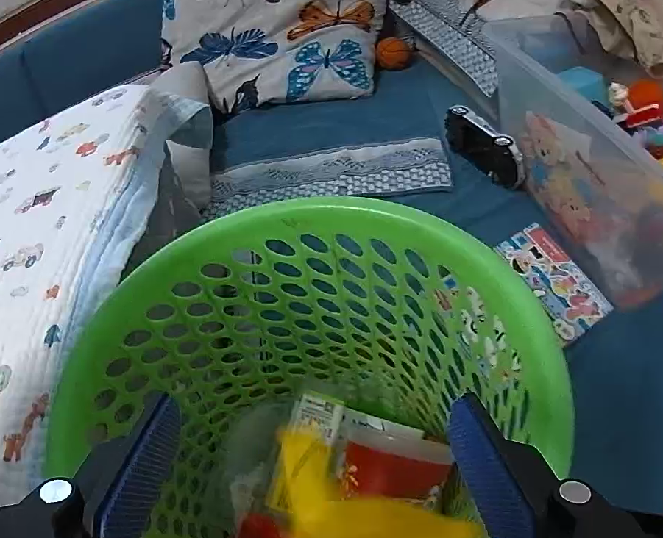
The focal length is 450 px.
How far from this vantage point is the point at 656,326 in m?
0.483

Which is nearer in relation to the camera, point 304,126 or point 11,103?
point 304,126

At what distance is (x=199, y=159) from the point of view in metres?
0.809

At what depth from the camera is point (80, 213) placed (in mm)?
343

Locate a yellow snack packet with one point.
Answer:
[370, 525]

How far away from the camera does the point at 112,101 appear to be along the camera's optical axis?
0.498 meters

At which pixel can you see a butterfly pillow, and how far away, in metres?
(274, 21), 0.999 metres

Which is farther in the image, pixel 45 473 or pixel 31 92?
pixel 31 92

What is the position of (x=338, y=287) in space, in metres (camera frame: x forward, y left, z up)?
(0.320, -0.005, -0.013)

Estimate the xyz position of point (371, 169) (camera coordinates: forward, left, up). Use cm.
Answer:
(79.1, -7.2, 17.7)

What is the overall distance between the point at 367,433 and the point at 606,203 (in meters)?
0.405

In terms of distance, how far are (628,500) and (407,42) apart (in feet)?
3.579

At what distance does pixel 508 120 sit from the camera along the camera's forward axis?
66.3 cm

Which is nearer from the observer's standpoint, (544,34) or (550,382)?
(550,382)

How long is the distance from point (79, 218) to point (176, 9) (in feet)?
3.014

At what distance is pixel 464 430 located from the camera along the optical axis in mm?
107

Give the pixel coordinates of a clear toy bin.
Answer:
[642, 176]

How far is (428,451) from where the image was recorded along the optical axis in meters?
0.269

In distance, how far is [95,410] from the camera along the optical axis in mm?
228

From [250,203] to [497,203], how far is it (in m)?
0.420
